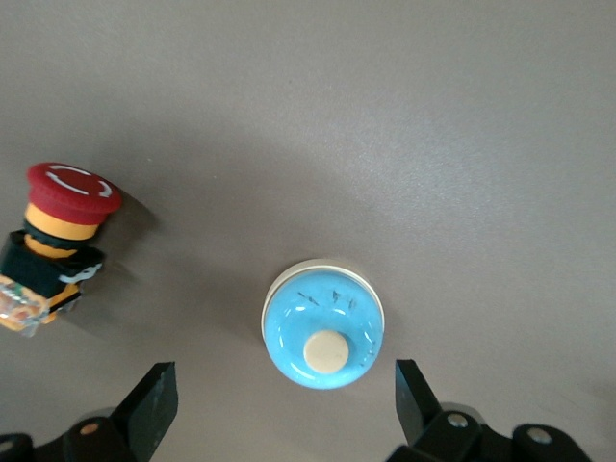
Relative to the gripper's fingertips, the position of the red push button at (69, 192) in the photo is higher.
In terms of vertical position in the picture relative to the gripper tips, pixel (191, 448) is further down.
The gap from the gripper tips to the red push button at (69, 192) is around 120 millimeters.
